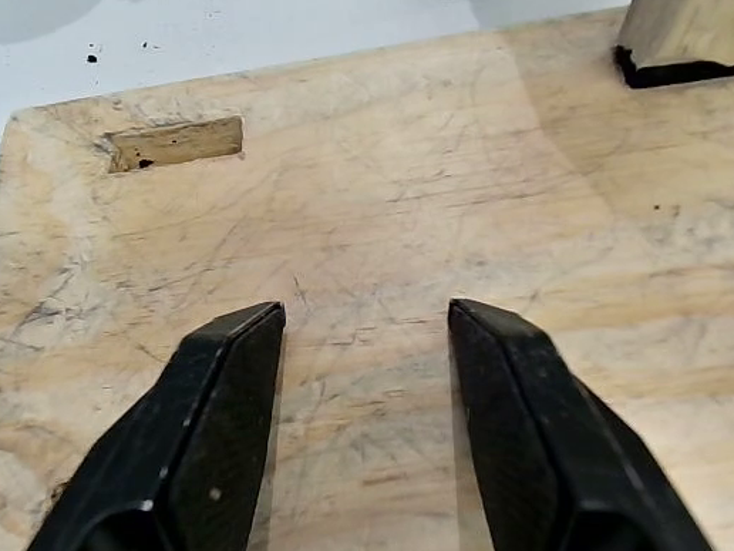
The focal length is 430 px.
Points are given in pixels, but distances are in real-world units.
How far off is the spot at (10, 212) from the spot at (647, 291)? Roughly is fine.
Approx. 17 centimeters

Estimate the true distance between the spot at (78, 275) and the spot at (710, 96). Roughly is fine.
Approx. 18 centimeters

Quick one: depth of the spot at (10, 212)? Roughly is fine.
Approx. 12 centimeters

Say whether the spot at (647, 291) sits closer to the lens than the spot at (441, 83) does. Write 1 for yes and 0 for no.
1

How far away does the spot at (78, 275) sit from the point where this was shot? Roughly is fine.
Approx. 11 centimeters

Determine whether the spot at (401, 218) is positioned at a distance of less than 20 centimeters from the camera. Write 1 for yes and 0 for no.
1

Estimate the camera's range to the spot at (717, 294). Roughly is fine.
Approx. 10 centimeters

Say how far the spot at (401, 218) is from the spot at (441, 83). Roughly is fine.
Approx. 5 centimeters

